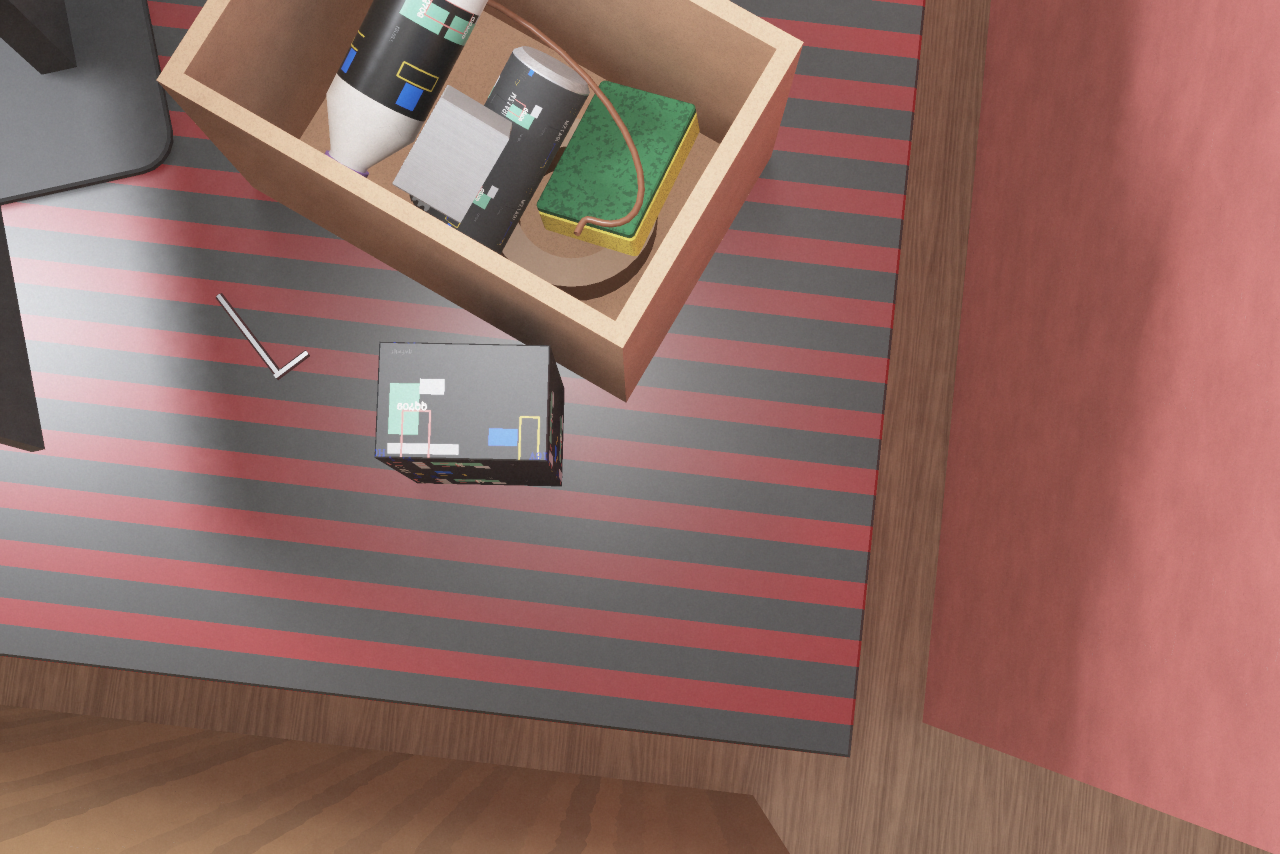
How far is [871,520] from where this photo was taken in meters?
1.07

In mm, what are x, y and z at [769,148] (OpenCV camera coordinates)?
(86, -185, 1047)

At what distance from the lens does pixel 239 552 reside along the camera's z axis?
41.88 inches

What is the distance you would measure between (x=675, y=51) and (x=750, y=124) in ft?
0.40

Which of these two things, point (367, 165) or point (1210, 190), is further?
point (1210, 190)

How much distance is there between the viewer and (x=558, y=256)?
1085 millimetres

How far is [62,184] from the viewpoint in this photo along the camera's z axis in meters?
1.08

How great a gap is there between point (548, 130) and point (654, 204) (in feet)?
0.28

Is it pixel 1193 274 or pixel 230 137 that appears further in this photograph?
pixel 1193 274

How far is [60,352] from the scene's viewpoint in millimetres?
1080

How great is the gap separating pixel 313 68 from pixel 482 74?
0.392 ft

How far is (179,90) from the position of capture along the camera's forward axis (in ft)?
2.87

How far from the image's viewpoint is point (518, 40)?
1104mm

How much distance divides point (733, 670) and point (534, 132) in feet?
1.24

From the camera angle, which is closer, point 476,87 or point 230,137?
point 230,137

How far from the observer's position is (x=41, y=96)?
42.98 inches

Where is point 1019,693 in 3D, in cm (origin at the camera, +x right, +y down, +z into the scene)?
(34.9, 24.5, 144.9)
